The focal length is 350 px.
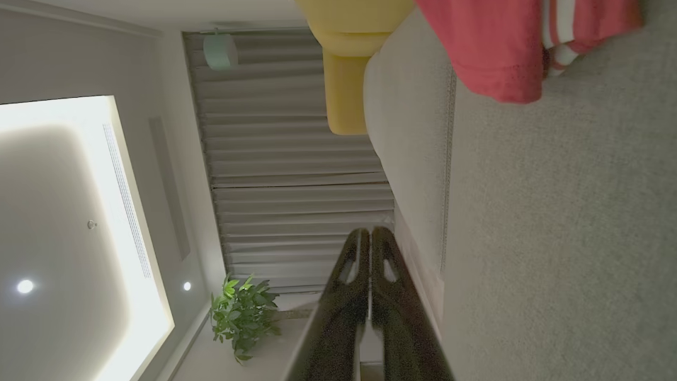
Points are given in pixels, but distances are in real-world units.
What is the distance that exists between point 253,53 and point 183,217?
6.315 ft

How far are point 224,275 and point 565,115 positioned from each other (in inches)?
176.55

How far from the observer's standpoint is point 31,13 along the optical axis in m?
2.16

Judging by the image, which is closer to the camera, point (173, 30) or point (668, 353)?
point (668, 353)

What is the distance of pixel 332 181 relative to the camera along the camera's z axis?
155.08 inches

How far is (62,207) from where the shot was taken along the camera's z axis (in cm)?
252.9

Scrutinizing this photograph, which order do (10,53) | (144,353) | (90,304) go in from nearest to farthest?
(10,53) → (90,304) → (144,353)

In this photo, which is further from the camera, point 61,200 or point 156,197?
point 156,197

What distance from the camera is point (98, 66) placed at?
9.093ft

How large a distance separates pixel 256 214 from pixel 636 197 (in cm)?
409.7

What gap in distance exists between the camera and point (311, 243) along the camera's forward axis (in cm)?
415.9

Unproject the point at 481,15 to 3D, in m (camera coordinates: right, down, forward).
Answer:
(0.079, -0.097, 0.192)

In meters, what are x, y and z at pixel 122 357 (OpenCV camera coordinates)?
(-1.814, 1.407, 2.962)

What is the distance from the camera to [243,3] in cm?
235.7

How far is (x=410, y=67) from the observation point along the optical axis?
702mm

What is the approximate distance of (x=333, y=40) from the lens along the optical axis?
5.751 feet

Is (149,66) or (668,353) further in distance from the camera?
(149,66)

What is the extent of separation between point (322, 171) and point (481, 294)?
11.998 ft

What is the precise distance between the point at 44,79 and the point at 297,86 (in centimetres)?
201.6

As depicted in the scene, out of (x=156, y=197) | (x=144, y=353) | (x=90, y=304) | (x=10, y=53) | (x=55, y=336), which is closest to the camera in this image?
(x=10, y=53)

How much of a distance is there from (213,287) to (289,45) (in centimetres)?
291.2

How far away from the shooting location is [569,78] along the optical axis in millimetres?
165

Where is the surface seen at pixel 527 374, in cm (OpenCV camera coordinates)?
(12.1, 11.8, 20.6)
